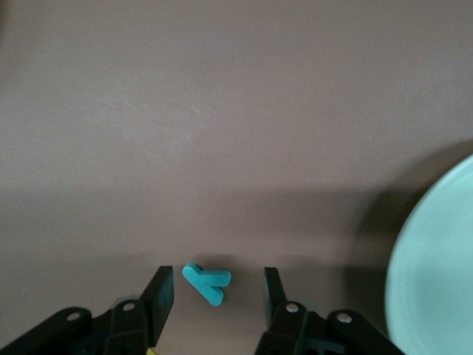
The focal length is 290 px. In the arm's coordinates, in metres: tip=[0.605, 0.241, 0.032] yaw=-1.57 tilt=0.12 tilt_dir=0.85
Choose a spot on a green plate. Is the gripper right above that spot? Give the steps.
Green plate: pixel (429, 284)
Going straight down, the gripper lands at: (227, 262)
Error right in the picture ≈ 0.130 m
Error up in the picture ≈ -0.010 m
Picture right, in the arm's axes = (cos(yaw), sin(yaw)) = (cos(-1.57), sin(-1.57)) = (0.001, -1.000)
Picture up, in the arm's axes = (-sin(yaw), cos(yaw)) = (1.000, 0.001)
Move = error right * picture right + error up * picture up = 0.130 * (0.001, -1.000) + (-0.010) * (1.000, 0.001) = (-0.010, -0.130) m
New position = tip + move = (0.605, 0.241) + (-0.010, -0.130) = (0.595, 0.111) m
Distance to move = sqrt((-0.010)^2 + (-0.130)^2) = 0.130 m
Lined up (within 0.02 m)? 0.130 >= 0.02, so no
